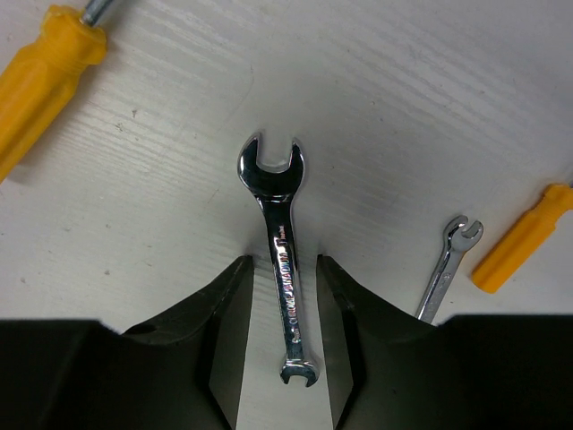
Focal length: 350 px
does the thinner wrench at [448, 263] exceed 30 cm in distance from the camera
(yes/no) No.
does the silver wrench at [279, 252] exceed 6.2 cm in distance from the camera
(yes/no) Yes.
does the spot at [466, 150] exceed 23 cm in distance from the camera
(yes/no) No.
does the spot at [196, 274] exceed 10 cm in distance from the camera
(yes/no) Yes.
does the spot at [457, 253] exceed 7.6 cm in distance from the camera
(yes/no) Yes.
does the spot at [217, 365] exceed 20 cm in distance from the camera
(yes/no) No.
